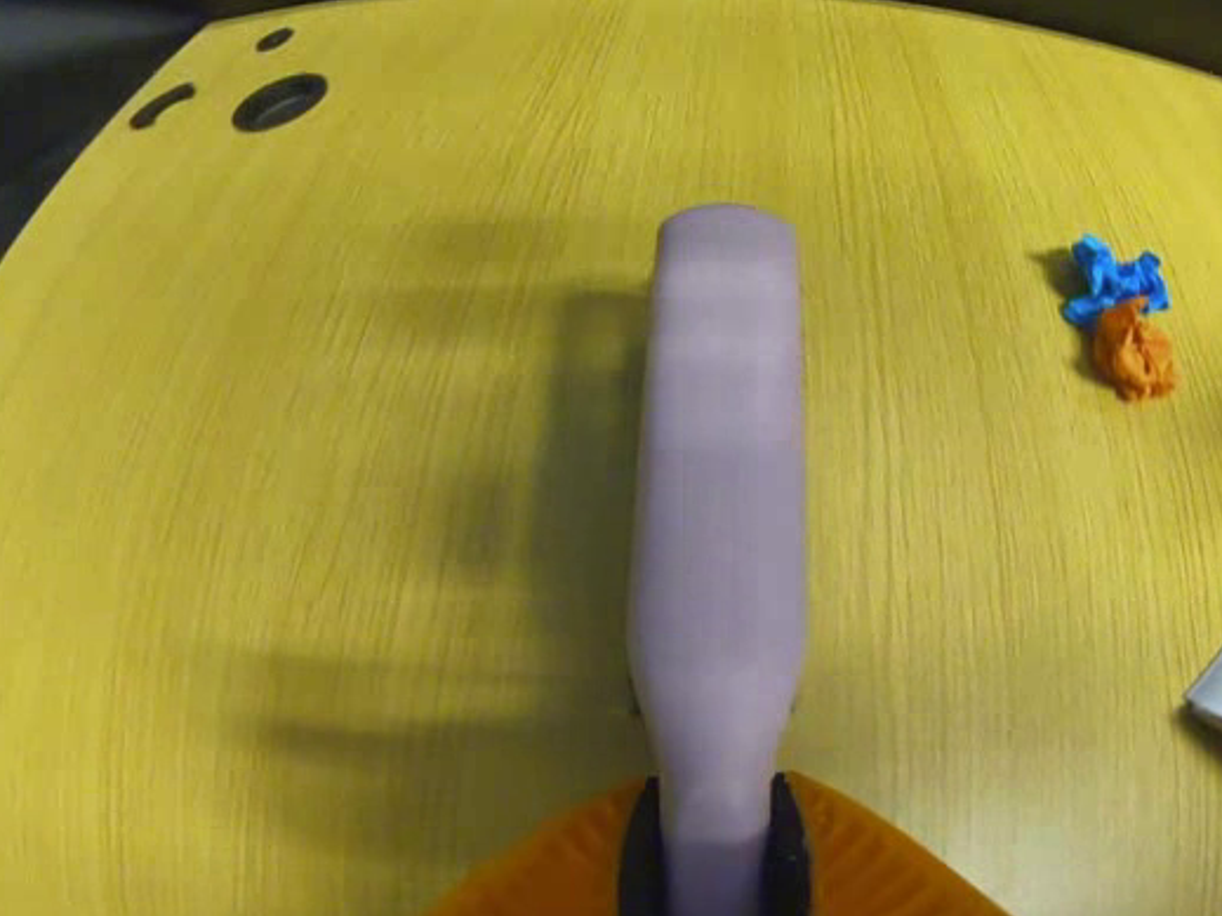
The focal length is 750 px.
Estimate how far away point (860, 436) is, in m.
0.233
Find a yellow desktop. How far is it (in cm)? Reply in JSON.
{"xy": [203, 526], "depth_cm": 20.2}
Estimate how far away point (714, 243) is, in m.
0.166
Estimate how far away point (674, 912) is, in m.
0.101
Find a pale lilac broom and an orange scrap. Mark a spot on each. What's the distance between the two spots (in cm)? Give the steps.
Pale lilac broom: at (721, 479), depth ~ 14.0 cm
Orange scrap: at (1121, 319), depth ~ 24.3 cm
Offset across the image ~ 15.8 cm
Depth offset = 24.3 - 14.0 = 10.3 cm
Total distance = sqrt(offset across the image**2 + depth offset**2) = sqrt(15.8**2 + 10.3**2) = 18.9 cm
